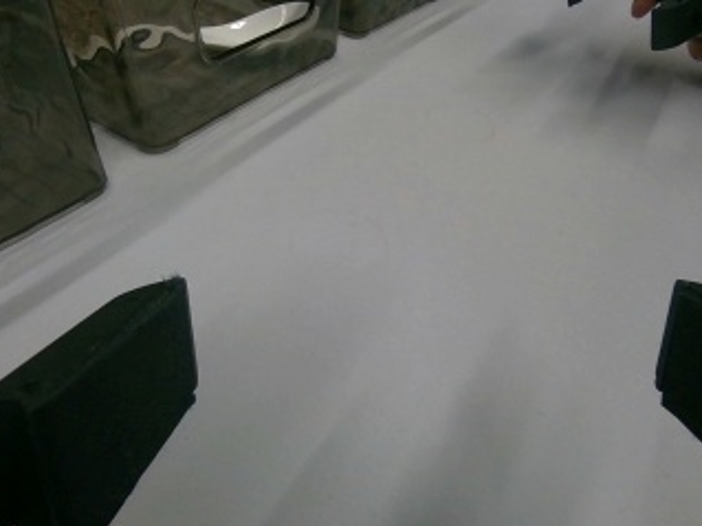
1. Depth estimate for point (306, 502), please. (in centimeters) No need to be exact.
Estimated at 13 centimeters.
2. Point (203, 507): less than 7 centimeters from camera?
No
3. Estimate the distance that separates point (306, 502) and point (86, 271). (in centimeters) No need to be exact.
Around 11 centimeters, point to point.
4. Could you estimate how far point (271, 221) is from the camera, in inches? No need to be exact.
The camera is 8 inches from point (271, 221).
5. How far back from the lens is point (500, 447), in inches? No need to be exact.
Looks like 6 inches.
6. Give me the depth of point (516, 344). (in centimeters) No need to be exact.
Around 17 centimeters.
